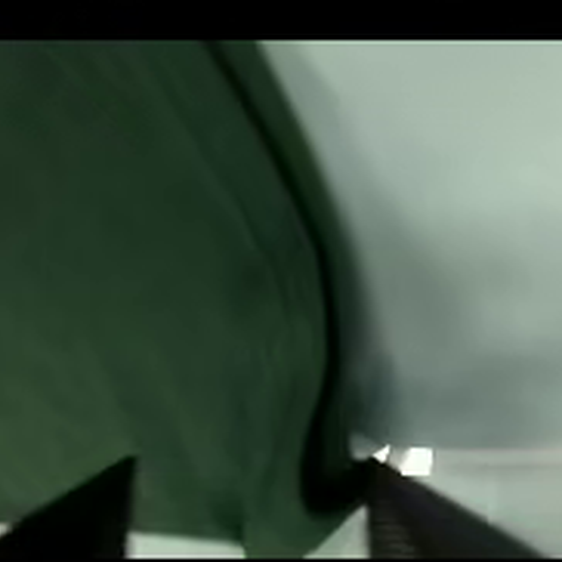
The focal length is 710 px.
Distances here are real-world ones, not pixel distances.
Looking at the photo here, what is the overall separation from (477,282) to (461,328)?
1.2 cm

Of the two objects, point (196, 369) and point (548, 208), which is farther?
point (196, 369)

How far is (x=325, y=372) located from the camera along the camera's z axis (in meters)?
0.175

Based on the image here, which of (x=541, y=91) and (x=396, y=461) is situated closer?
(x=541, y=91)

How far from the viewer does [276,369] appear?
0.184 metres

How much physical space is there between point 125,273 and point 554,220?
11.1cm

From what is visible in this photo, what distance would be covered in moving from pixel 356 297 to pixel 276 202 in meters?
0.028

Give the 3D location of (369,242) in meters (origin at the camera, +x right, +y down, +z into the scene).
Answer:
(0.019, -0.008, 0.153)

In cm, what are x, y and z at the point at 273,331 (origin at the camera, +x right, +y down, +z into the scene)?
(-0.2, 1.3, 18.0)

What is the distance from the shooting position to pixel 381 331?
0.534 ft

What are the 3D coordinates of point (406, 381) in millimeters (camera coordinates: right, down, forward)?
(29, 24, 166)

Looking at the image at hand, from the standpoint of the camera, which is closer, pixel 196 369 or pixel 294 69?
pixel 294 69

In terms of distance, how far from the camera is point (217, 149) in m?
0.162

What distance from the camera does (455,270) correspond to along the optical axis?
0.149m

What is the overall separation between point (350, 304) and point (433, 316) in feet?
0.062

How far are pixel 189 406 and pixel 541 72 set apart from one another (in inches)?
5.18

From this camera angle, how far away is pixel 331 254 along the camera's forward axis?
159 mm

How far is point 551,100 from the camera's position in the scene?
0.126 m

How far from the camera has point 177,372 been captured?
0.670 ft

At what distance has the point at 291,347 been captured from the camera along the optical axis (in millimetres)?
178
